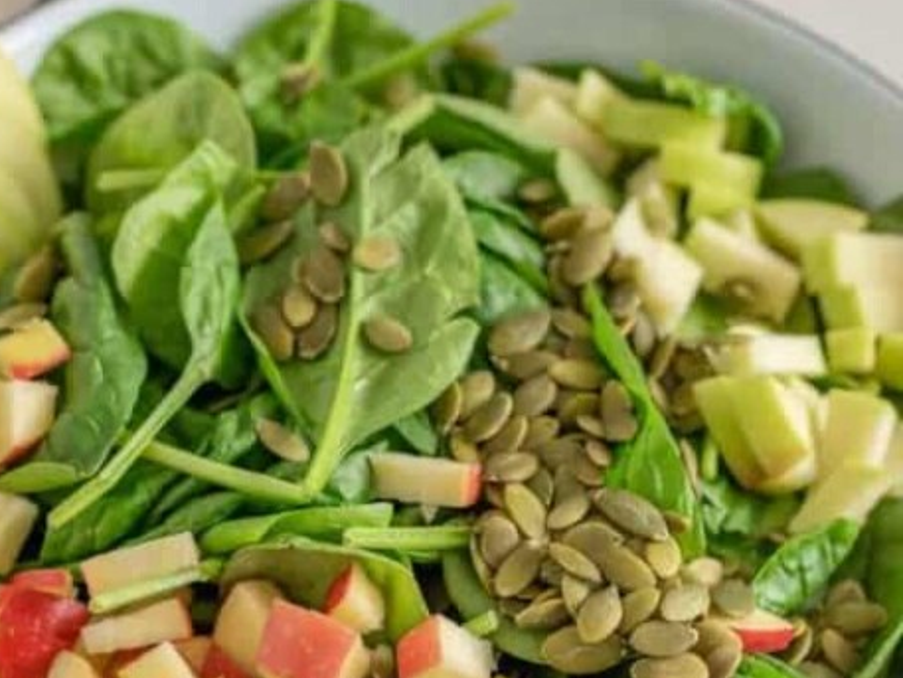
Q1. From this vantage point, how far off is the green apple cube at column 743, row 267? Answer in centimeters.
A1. It's about 66.6 cm away.

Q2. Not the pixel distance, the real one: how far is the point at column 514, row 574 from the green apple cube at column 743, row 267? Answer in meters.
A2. About 0.110 m, straight-line.

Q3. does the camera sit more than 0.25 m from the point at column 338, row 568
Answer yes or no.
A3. yes

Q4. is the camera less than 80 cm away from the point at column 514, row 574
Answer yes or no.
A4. yes

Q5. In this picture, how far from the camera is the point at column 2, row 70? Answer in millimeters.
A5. 681 mm, roughly.

